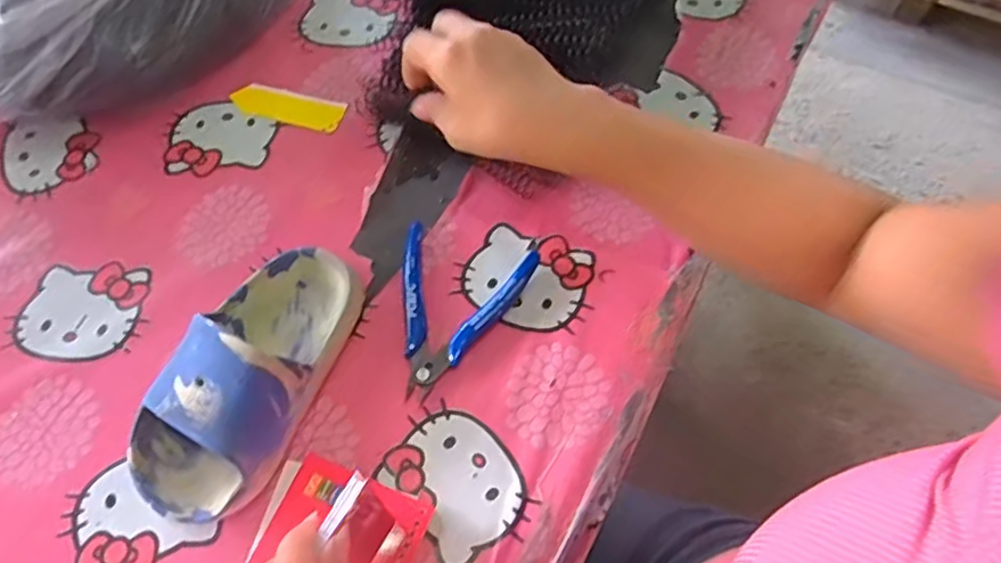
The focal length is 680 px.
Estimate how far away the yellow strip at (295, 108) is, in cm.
52.5
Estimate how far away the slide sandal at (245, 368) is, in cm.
38.9
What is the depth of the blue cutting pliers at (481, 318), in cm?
42.6
